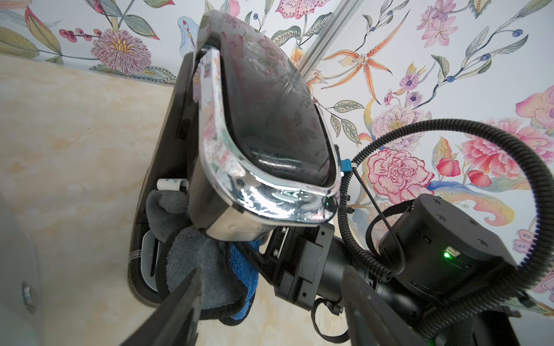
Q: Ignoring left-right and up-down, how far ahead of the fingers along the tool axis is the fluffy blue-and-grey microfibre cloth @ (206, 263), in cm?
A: around 5.5 centimetres
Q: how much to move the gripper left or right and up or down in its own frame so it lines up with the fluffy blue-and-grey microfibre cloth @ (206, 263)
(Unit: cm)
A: left 6.0 centimetres, down 5.8 centimetres
